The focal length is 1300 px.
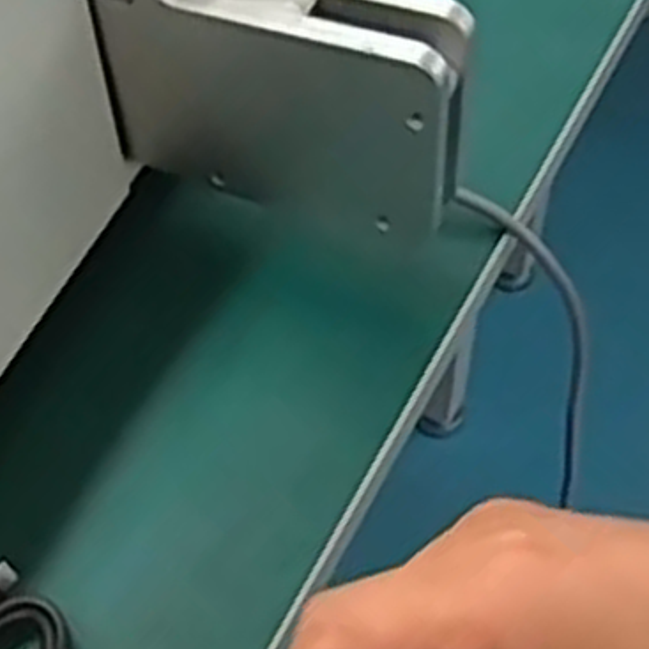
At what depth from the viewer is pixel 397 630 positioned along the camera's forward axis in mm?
256

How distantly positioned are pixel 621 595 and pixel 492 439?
101.5 cm

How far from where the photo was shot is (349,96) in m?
0.406

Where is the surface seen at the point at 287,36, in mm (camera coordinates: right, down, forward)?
(-11, -87, 399)

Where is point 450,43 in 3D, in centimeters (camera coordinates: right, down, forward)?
(3.8, -8.5, 39.9)

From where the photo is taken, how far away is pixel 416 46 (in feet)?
1.266

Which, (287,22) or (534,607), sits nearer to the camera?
(534,607)

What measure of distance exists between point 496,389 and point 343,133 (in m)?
0.871

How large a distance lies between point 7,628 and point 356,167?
0.184 m

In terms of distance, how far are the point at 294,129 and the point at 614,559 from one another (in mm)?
221

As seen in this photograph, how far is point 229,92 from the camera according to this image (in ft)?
1.417

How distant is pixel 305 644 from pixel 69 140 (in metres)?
0.234

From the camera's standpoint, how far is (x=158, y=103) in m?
0.454

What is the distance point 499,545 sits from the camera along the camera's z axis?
0.256 m

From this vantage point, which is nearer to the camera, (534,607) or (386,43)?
(534,607)

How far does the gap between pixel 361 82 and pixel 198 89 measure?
0.066 m

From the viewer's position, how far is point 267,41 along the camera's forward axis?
1.325 ft

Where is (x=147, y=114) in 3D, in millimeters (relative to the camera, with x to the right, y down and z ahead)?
(-62, -73, 463)

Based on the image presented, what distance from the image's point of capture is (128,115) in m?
0.467

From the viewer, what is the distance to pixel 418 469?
1.229 meters
